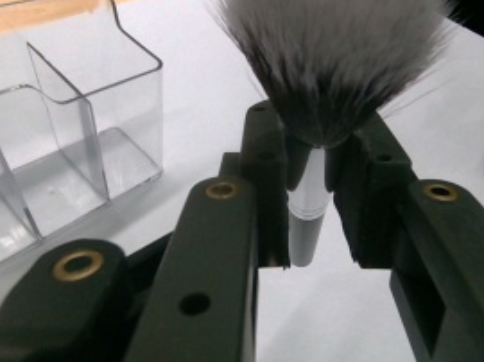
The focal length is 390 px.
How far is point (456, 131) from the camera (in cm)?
37.1
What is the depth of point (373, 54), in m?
0.075
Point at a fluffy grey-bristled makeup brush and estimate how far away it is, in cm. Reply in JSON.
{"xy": [330, 18], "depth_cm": 7.4}
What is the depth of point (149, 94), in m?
0.207
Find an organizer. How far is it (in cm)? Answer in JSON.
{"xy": [34, 103], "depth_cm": 15.9}
